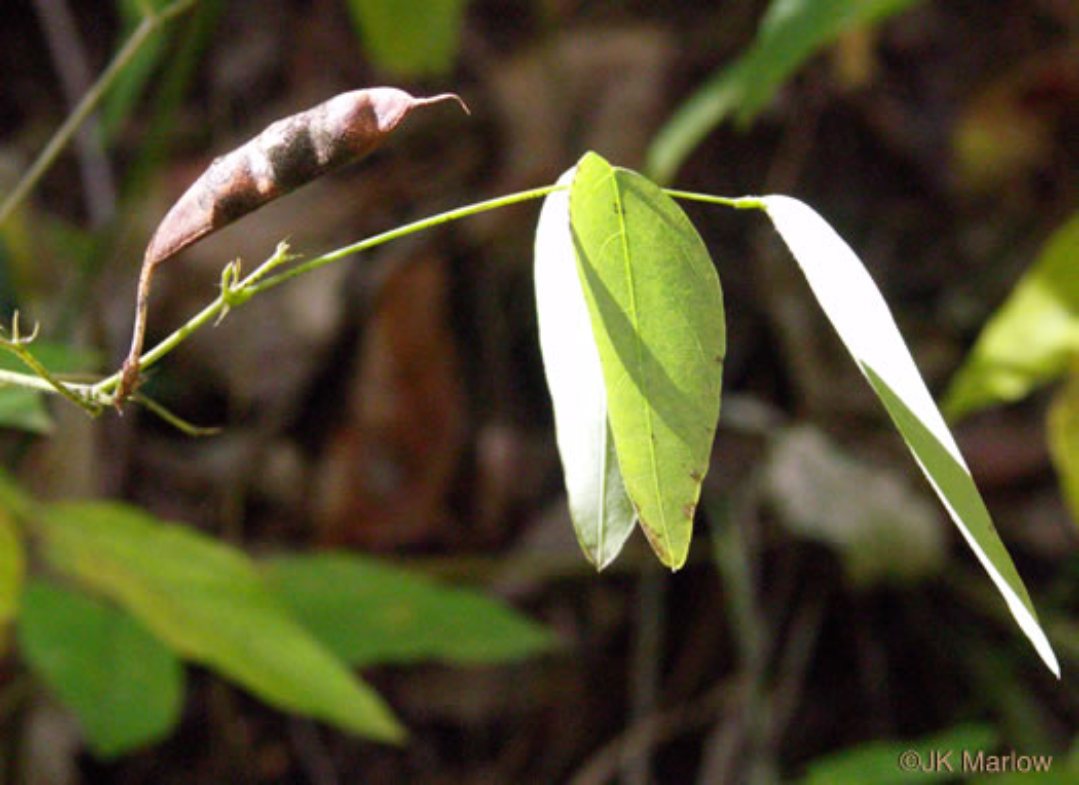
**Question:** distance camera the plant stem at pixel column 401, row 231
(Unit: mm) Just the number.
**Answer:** 192

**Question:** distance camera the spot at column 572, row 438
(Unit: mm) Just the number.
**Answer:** 197

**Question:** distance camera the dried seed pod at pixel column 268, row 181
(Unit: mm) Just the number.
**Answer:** 195

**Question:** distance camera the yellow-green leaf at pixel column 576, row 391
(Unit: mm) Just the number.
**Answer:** 196

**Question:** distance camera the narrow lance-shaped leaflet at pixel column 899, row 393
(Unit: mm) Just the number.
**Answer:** 187

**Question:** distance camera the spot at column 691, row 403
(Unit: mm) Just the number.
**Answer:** 192

